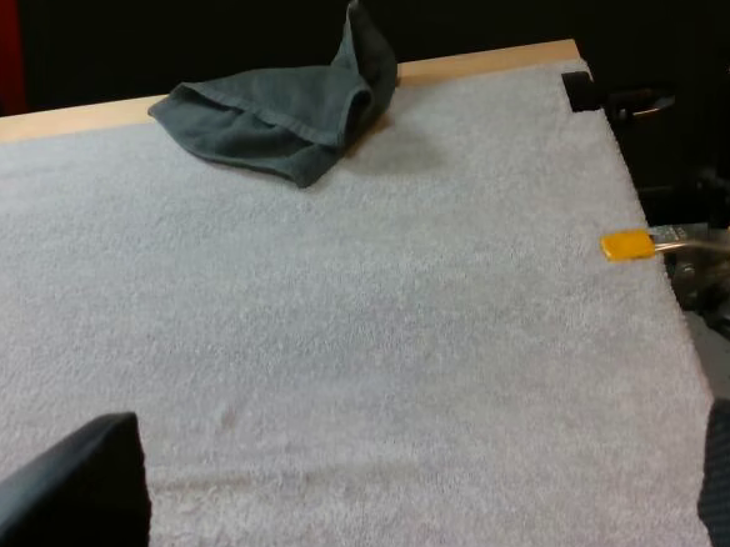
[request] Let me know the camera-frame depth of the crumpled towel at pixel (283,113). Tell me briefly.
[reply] Its depth is about 27.7 inches.
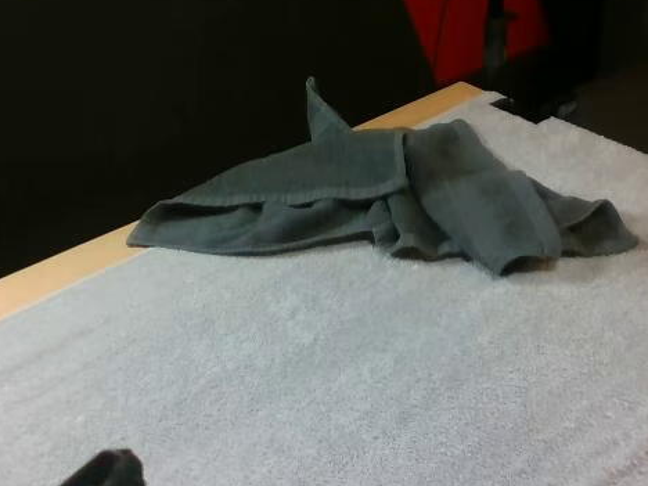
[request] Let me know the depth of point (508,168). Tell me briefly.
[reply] Its depth is about 31.5 inches.
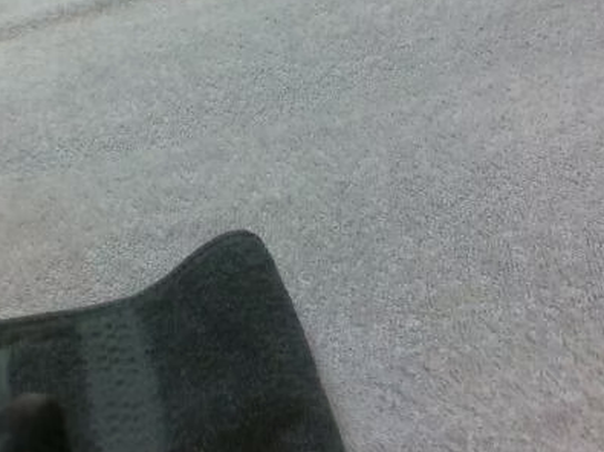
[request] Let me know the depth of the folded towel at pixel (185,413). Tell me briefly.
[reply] Its depth is about 12.0 inches.
